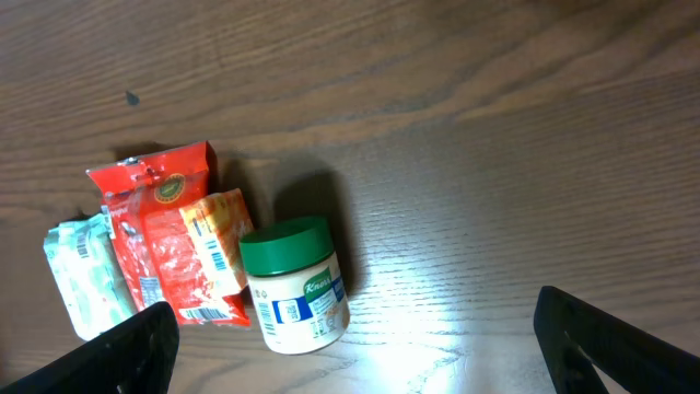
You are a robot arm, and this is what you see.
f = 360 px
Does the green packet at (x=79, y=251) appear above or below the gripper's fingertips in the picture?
above
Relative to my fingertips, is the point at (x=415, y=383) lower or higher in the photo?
lower
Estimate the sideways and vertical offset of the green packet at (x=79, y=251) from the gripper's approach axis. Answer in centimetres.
25.7 centimetres to the left; 11.7 centimetres down
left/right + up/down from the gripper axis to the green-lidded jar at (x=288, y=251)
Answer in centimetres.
3.9 centimetres to the left; 5.8 centimetres down
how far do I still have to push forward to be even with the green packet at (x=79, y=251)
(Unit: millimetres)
210 millimetres
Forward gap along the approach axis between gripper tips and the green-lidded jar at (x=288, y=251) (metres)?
0.124 metres
